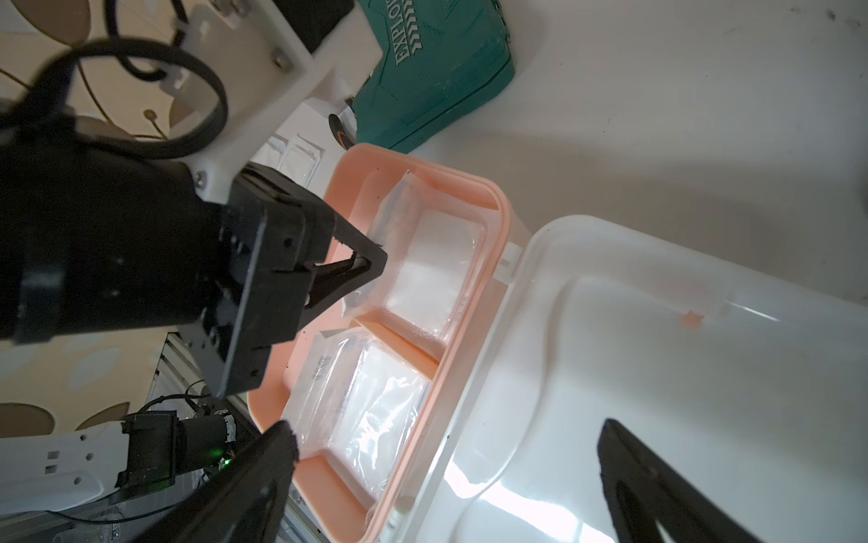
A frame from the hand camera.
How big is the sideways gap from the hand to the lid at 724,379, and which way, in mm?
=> Right by 189 millimeters
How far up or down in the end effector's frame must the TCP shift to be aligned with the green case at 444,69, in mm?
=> Up by 118 millimeters
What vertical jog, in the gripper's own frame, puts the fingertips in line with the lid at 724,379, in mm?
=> Down by 66 millimeters
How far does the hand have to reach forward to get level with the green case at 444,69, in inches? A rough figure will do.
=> About 12 inches
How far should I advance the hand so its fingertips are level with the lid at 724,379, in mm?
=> About 89 millimeters
